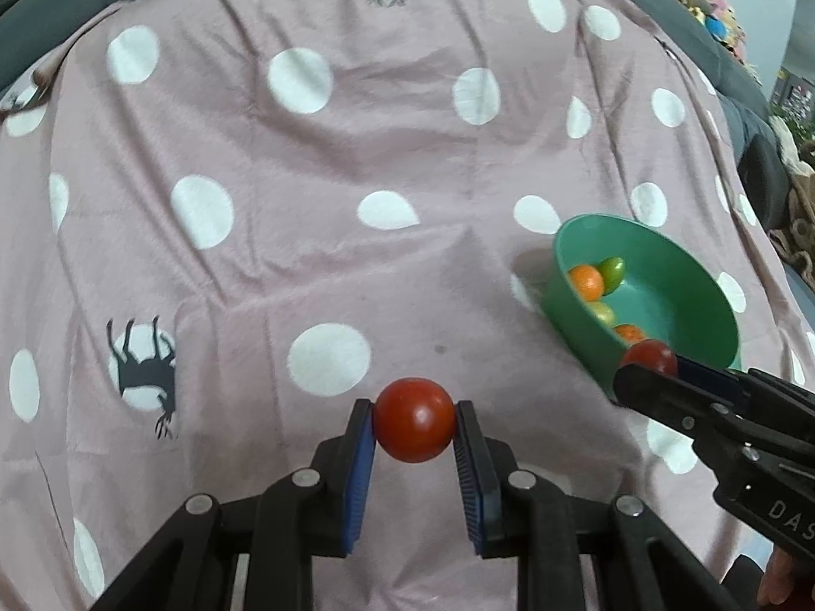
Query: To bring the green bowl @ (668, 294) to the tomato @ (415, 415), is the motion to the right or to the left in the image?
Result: left
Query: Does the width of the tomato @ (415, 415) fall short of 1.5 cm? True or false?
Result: false
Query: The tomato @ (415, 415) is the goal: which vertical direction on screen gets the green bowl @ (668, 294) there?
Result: down
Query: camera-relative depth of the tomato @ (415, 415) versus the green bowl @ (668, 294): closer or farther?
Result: closer
